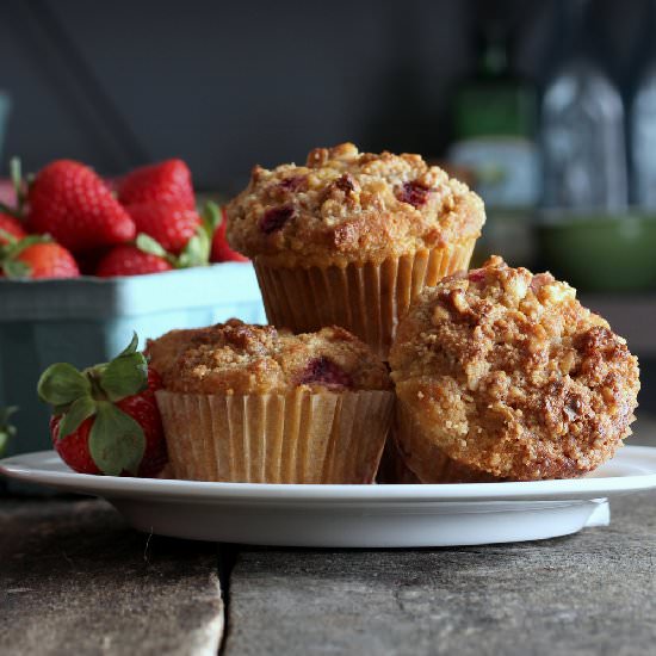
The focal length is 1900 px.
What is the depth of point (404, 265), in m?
0.57
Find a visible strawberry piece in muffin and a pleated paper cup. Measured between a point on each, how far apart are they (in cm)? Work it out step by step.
Visible strawberry piece in muffin: at (326, 375), depth ≈ 54.3 cm
Pleated paper cup: at (276, 435), depth ≈ 54.3 cm
Difference in the image plane ≈ 2.2 cm
Depth difference = 54.3 - 54.3 = 0.0 cm
Total distance = sqrt(difference in the image plane^2 + depth difference^2) = sqrt(2.2^2 + 0.0^2) = 2.2 cm
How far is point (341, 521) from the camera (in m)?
0.52
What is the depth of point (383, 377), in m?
0.54
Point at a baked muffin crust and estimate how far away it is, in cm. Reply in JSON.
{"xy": [351, 210], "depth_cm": 56.0}
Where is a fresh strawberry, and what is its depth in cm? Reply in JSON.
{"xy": [106, 415], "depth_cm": 55.2}
